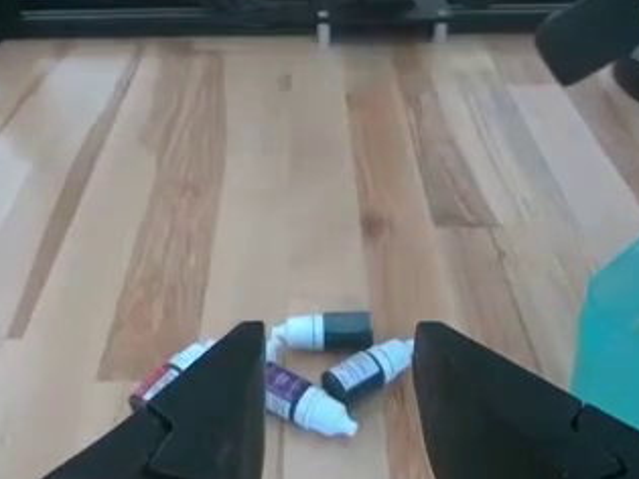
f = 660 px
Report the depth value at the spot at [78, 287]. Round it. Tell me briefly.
From the viewpoint of this photo, the spot at [78, 287] is 35 centimeters away.
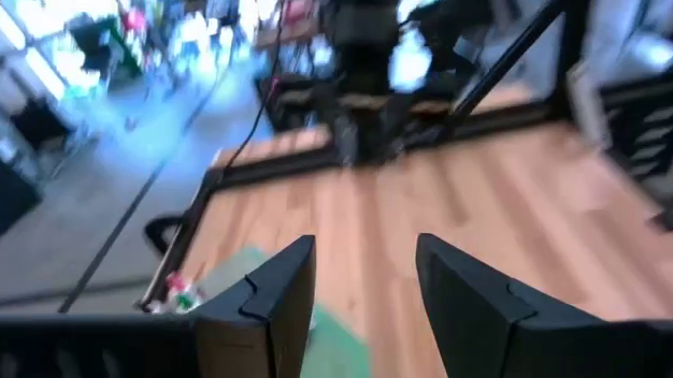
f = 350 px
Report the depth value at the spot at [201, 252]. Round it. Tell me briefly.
From the viewpoint of this photo, the spot at [201, 252] is 62 centimeters away.
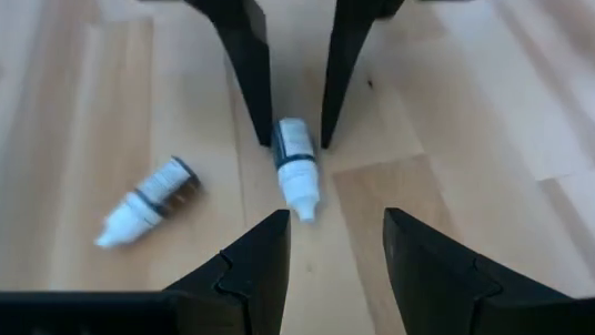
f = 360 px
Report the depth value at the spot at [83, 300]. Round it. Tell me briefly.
From the viewpoint of this photo, the spot at [83, 300] is 4 centimeters away.
